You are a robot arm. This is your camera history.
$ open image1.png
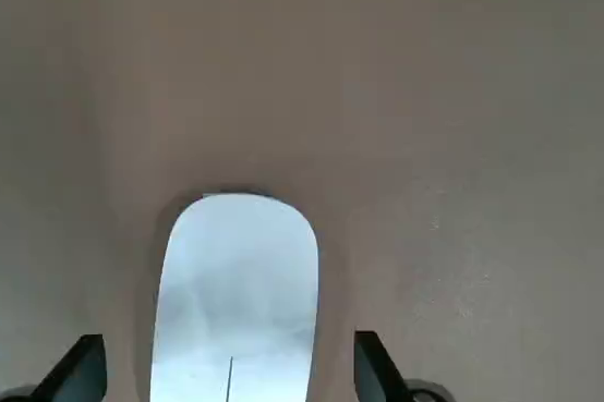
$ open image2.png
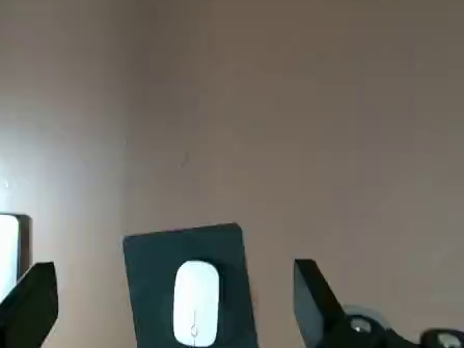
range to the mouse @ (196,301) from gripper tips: 40 centimeters.
